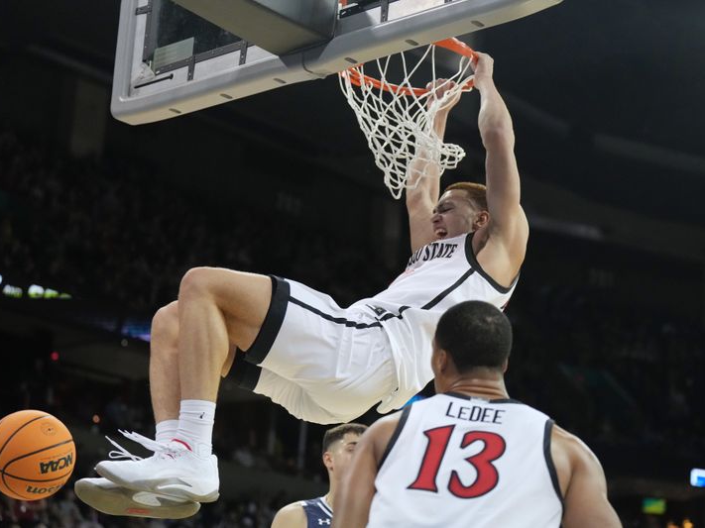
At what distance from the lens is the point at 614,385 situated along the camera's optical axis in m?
19.2

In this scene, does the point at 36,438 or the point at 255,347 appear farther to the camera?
the point at 36,438

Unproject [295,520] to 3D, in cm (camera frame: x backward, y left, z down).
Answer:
(-564, 29, 131)

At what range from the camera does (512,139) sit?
14.2 feet

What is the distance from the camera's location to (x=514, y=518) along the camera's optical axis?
2.56 metres

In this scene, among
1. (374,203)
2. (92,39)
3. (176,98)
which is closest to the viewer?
(176,98)

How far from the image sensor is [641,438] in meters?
18.0

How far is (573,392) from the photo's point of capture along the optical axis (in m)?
18.5

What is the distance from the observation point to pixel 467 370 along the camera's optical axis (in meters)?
2.79

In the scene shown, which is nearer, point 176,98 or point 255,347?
point 255,347

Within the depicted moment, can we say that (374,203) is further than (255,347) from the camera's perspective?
Yes

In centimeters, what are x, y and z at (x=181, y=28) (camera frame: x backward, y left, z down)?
(-461, 71, -98)

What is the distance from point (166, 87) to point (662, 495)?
15.8 meters

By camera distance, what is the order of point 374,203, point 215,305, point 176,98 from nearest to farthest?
point 215,305, point 176,98, point 374,203

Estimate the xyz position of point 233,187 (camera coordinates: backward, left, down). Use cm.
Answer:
(-1978, 213, -136)

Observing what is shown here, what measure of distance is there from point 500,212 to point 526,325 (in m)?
16.2

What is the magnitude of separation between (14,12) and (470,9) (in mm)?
12927

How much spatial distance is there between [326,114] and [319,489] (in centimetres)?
600

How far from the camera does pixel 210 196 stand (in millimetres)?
18955

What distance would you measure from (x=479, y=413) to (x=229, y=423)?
1350 centimetres

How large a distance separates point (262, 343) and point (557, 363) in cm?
1553

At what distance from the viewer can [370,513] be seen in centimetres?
270

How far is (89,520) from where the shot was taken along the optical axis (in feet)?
37.5
